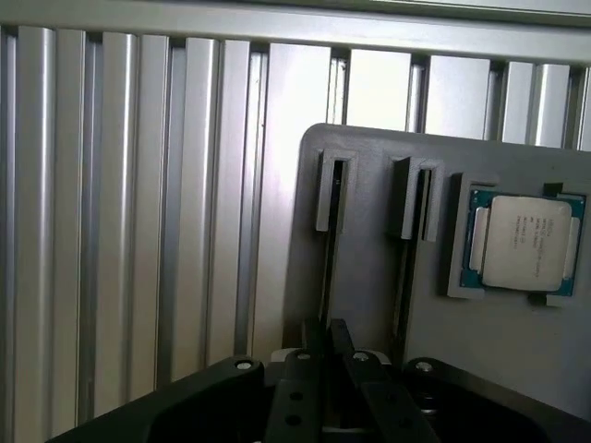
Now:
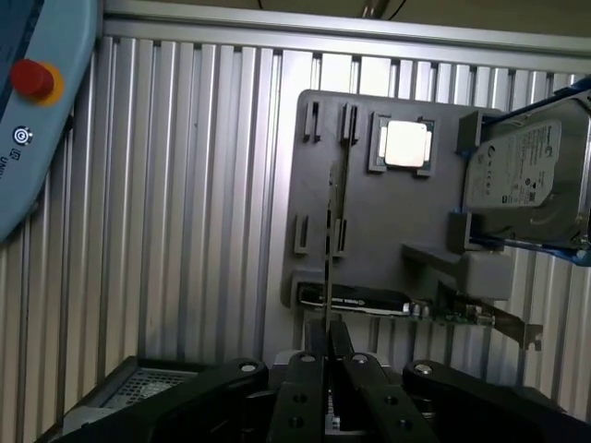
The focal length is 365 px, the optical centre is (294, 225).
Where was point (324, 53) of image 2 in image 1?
[354, 50]
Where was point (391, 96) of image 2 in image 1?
[488, 136]
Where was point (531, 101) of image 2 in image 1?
out of view
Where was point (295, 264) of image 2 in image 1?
out of view
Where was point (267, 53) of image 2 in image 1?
[238, 50]
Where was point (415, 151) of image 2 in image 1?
[546, 261]
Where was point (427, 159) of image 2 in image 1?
[568, 275]
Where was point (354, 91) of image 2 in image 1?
[413, 127]
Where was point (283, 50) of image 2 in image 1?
[271, 43]
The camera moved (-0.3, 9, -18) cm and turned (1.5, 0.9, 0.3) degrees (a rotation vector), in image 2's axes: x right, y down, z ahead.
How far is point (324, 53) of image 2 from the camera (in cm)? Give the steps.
In image 1: (354, 50)
Lens distortion: small
Corrected for the turn = (354, 50) rotated by (-1.5, -0.9, -0.3) degrees = (347, 62)
Disparity in x = 347 - 324 = 23 px
Pixels from centre = 347 - 294 = 53 px
Depth = (focal length * move right - pixels from centre * move ahead) / disparity = (365 * (-0.3) - 53 * (-18)) / 23 = (-109.5 - (-954)) / 23 = 844.5 / 23 = 36.7 cm
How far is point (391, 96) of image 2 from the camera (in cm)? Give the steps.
In image 1: (488, 136)
Lens distortion: small
Corrected for the turn = (488, 136) rotated by (-1.5, -0.9, -0.3) degrees = (479, 146)
Disparity in x = 479 - 391 = 88 px
Pixels from centre = 479 - 294 = 185 px
Depth = (focal length * move right - pixels from centre * move ahead) / disparity = (365 * (-0.3) - 185 * (-18)) / 88 = (-109.5 - (-3330)) / 88 = 3220.5 / 88 = 36.6 cm
